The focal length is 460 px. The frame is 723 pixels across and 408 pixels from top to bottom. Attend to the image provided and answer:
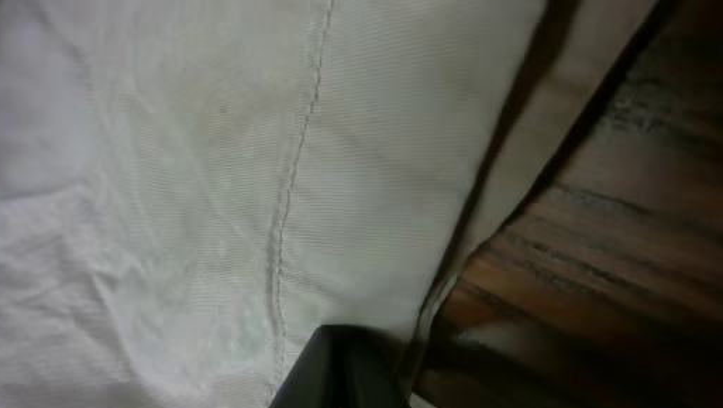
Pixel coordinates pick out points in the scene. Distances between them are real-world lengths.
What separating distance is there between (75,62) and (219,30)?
0.08 meters

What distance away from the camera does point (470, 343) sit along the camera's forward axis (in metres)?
0.09

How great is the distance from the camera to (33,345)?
0.568 feet

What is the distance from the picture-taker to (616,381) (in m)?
0.07

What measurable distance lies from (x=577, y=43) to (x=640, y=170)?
20 mm

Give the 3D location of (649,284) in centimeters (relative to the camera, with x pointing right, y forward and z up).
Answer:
(4.1, 6.8, -1.1)

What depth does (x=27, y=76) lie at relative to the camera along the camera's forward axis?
0.17 m

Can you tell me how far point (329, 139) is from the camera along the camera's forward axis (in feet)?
0.31

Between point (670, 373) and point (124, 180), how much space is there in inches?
5.55

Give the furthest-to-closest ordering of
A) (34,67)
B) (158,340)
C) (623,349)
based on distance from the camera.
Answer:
(34,67) > (158,340) > (623,349)

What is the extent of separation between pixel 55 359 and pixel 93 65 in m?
0.11

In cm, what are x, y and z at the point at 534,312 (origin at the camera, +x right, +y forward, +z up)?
(2.9, 7.8, -1.8)

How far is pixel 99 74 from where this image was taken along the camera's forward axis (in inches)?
5.54

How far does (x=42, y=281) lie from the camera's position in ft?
0.56

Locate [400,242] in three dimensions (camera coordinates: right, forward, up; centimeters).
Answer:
(0.7, 8.8, -0.7)

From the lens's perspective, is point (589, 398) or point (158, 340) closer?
point (589, 398)

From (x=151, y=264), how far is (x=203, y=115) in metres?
0.05

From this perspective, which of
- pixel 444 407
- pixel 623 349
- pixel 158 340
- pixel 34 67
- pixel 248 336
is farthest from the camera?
pixel 34 67

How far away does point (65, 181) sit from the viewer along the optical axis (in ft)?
0.52

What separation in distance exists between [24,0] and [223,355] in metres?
0.15

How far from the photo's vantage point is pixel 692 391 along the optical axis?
6.8 centimetres

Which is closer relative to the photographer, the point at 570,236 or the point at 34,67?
the point at 570,236

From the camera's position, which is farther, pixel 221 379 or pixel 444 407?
pixel 221 379
